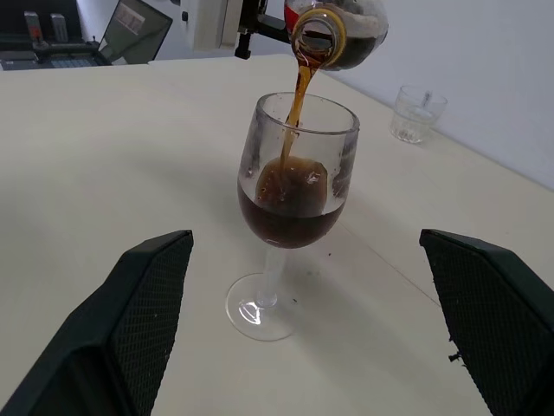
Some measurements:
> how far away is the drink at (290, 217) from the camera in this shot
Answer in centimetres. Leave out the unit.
19.9
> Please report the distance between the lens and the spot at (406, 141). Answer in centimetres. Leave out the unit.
61.5
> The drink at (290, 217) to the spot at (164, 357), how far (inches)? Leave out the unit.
5.1
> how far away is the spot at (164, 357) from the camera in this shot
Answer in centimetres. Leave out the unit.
7.9
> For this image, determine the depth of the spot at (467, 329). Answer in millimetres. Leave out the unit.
80
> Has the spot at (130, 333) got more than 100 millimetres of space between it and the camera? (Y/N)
N
